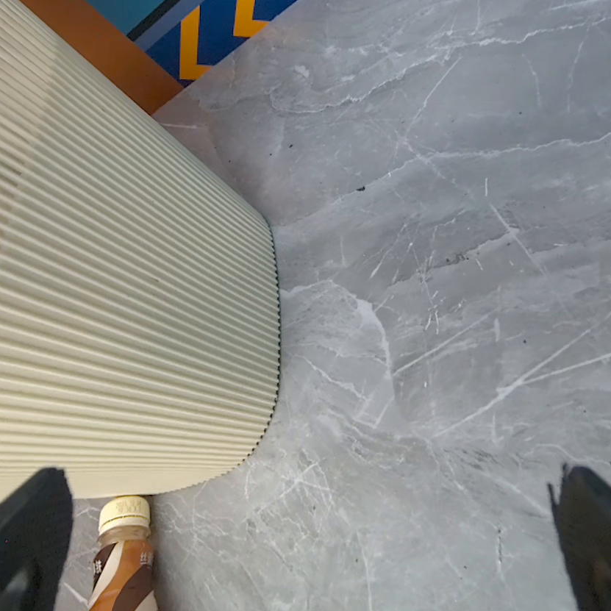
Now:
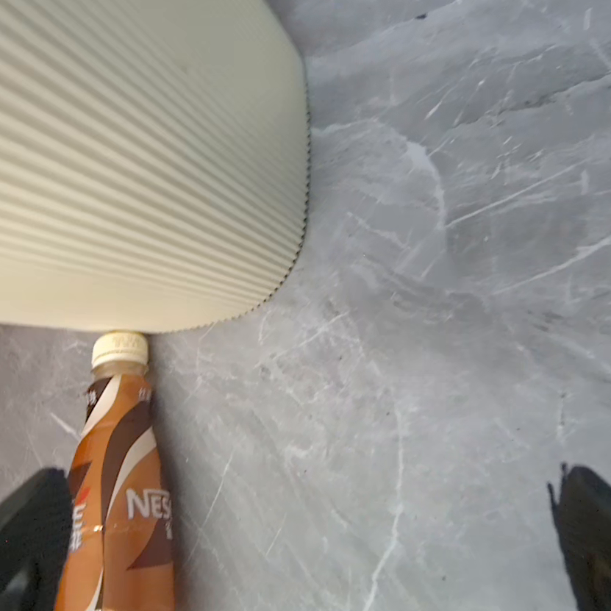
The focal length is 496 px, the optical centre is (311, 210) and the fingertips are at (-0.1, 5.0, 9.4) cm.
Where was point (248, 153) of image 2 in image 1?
[224, 325]
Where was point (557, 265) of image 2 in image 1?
[483, 406]
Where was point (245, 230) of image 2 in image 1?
[226, 393]
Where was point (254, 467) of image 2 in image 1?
out of view
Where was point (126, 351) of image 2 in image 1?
[129, 515]
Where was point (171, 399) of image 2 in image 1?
[171, 560]
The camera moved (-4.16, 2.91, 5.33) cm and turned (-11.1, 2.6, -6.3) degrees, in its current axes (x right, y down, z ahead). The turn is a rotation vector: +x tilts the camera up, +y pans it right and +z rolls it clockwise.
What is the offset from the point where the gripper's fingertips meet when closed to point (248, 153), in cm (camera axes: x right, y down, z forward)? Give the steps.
Same point in image 1: (224, 325)
Lens distortion: small, but non-square pixels can throw off triangulation
Depth ≈ 24.1 cm
Right of the camera ≈ -3.1 cm
Down from the camera ≈ -2.6 cm
From the fingertips = (right, down, depth) − fingertips = (-3.1, -2.6, 24.1) − (-0.1, 5.0, 9.4) = (-3.0, -7.6, 14.7) cm
Between the fingers? no
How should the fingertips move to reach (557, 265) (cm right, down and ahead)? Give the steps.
Same point in image 1: (483, 406)
Lens distortion: small
Without the rotation = (483, 406) rotated by (11.1, -2.6, 6.3) degrees = (433, 315)
Disparity in x = 433 − 557 = -124 px
Pixels from centre = 433 − 311 = 122 px
Depth = (focal length × move right − pixels from centre × move ahead) ÷ disparity = (496 × (-4.16) − 122 × 5.33) ÷ (-124) = (-2063.36 − 650.26) ÷ (-124) = -2713.62 ÷ (-124) = 21.9 cm
Right of the camera = (x − centre x) × depth ÷ focal length = (557 − 311) × 21.9 ÷ 496 = 10.9 cm
Down from the camera = (y − centre y) × depth ÷ focal length = (265 − 210) × 21.9 ÷ 496 = 2.4 cm
From the fingertips = (right, down, depth) − fingertips = (10.9, 2.4, 21.9) − (-0.1, 5.0, 9.4) = (11.0, -2.6, 12.5) cm
Between the fingers? no
